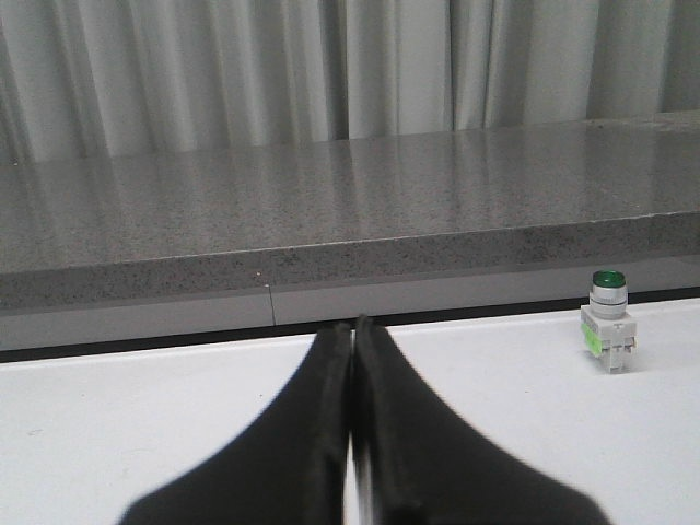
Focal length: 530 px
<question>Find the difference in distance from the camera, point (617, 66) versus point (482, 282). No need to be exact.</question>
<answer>60 cm.</answer>
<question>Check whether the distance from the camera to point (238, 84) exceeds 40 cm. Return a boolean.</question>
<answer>True</answer>
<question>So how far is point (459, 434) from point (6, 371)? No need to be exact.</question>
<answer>58 cm.</answer>
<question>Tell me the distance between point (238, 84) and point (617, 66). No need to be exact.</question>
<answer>79 cm.</answer>
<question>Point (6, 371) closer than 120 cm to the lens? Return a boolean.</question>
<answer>True</answer>
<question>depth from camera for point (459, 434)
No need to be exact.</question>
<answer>7 cm.</answer>
